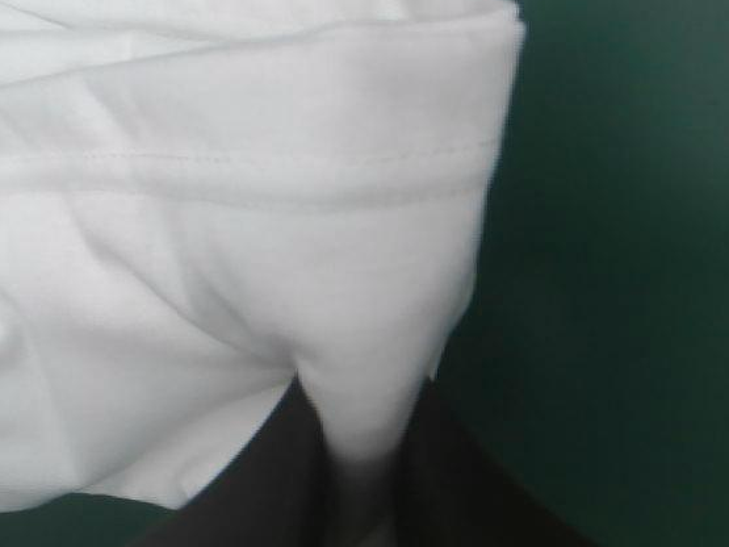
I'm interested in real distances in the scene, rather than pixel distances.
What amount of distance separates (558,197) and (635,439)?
6.5 cm

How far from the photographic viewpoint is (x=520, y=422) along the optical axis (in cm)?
17.3

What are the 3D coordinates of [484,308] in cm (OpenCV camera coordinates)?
(3.0, 0.9, 16.4)

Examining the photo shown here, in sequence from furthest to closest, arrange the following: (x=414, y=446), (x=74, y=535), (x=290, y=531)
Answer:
1. (x=74, y=535)
2. (x=414, y=446)
3. (x=290, y=531)

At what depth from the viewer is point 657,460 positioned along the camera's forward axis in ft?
0.55

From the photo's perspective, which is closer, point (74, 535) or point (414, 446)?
point (414, 446)

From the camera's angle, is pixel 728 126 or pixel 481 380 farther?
pixel 481 380

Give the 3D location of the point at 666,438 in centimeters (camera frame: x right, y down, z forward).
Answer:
(7.4, 4.0, 16.3)

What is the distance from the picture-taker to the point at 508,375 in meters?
0.17

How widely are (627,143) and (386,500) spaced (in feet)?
0.29

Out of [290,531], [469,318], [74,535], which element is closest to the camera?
[290,531]

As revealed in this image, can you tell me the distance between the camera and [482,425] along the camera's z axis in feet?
0.58

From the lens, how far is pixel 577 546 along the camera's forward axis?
69mm

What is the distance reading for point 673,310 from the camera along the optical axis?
0.497 feet

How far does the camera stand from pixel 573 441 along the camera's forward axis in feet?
0.56

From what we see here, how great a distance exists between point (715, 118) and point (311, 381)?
0.10 metres

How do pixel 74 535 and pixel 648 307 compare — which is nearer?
pixel 648 307

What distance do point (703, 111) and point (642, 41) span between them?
0.062 feet

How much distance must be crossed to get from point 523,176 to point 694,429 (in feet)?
0.24

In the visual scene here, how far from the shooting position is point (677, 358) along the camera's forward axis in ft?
0.51

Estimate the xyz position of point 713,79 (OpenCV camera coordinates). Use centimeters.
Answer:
(7.0, -3.9, 13.0)

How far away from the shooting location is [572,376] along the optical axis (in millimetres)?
164
